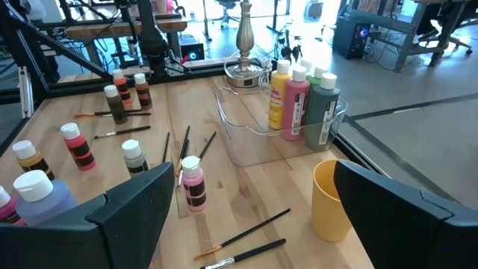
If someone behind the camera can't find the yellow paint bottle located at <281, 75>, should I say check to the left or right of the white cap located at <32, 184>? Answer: Right
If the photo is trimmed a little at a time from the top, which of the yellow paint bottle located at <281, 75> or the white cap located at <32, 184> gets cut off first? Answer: The yellow paint bottle
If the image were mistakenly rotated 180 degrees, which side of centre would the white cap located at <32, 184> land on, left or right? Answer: Right
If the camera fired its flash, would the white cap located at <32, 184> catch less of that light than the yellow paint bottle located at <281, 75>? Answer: No
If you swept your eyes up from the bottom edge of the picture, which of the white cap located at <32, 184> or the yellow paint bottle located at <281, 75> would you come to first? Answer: The white cap
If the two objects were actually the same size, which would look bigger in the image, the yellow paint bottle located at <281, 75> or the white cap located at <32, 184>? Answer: The white cap
